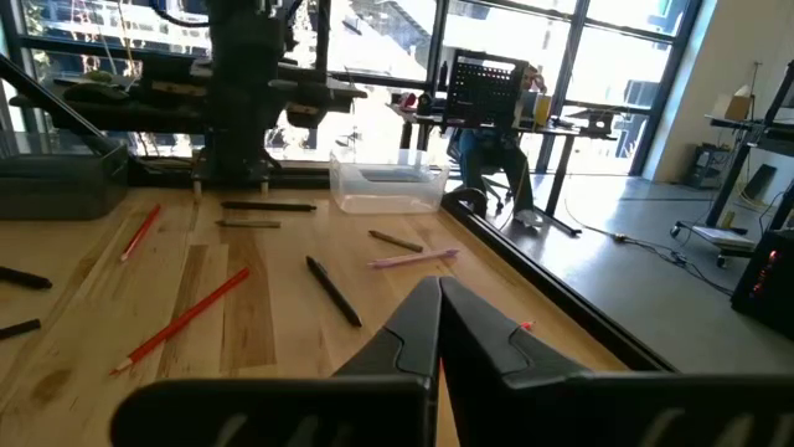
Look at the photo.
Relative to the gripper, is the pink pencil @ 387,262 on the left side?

Yes.

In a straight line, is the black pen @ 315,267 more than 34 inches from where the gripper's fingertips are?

No.

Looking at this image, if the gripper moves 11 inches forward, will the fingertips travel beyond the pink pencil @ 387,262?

No.

